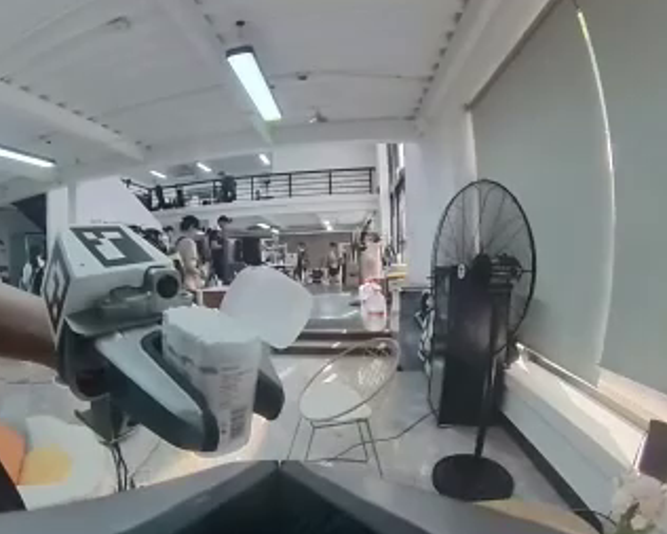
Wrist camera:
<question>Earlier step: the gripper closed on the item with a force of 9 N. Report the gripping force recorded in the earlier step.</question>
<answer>9 N</answer>
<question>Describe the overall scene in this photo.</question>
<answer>A gripper holds a white item in a large indoor space with a white ceiling and strip lights. A wire-framed chair and a standing fan are nearby, and several people stand in the background below a railed upper level.</answer>
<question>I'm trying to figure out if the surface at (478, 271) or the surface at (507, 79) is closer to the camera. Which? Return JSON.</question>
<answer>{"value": "surface at (478, 271)"}</answer>
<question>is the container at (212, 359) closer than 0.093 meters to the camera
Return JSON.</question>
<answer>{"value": false}</answer>
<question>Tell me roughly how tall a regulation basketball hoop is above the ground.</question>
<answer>A regulation basketball hoop is about 3.05 metres (10 feet) above the ground.</answer>
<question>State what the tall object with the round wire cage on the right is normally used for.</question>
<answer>It is a fan, normally used to move air and cool people or a room.</answer>
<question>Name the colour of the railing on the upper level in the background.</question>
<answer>The railing is black.</answer>
